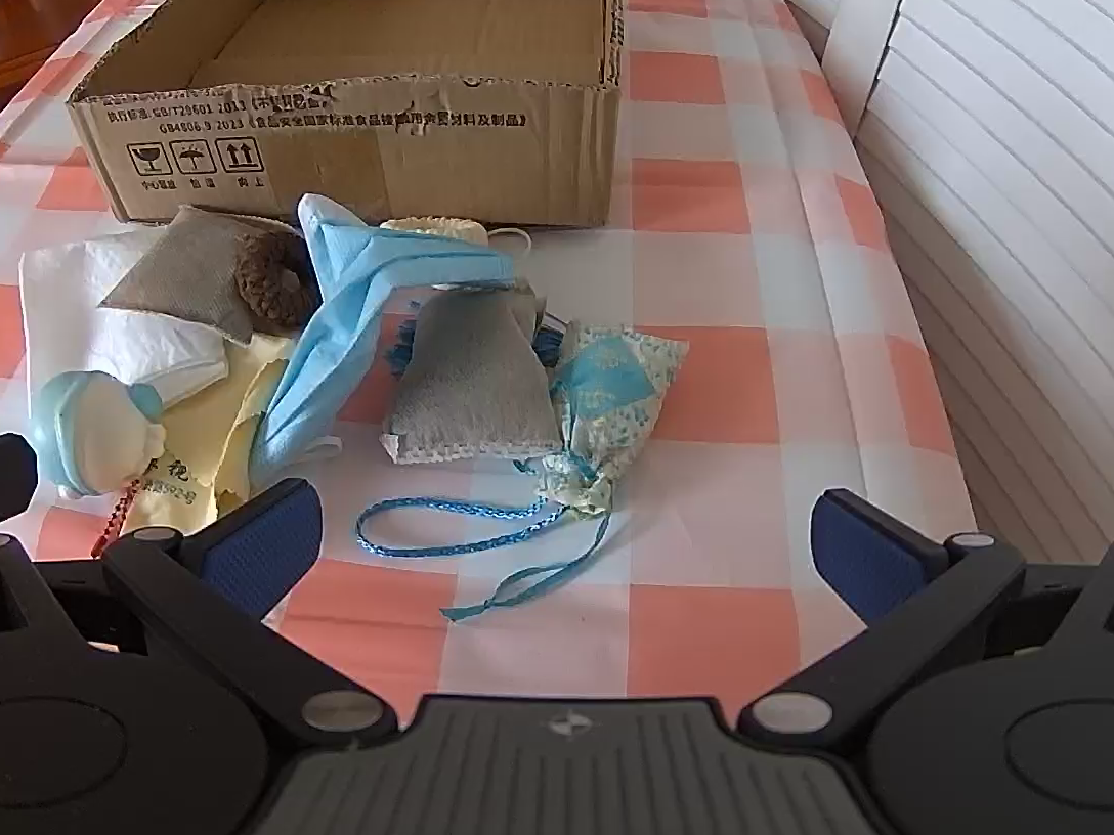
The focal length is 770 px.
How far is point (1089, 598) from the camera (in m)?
0.072
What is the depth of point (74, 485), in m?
0.220
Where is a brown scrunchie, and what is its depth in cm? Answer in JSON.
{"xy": [279, 293], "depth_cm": 28.1}
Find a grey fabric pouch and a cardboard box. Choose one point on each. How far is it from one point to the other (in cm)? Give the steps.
Grey fabric pouch: at (472, 395), depth ≈ 26.0 cm
Cardboard box: at (279, 44), depth ≈ 42.4 cm
Gap in the image plane ≈ 24.3 cm
Depth gap = 42.4 - 26.0 = 16.4 cm
Total distance = √(gap in the image plane² + depth gap²) = √(24.3² + 16.4²) = 29.3 cm
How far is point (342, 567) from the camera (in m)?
0.235
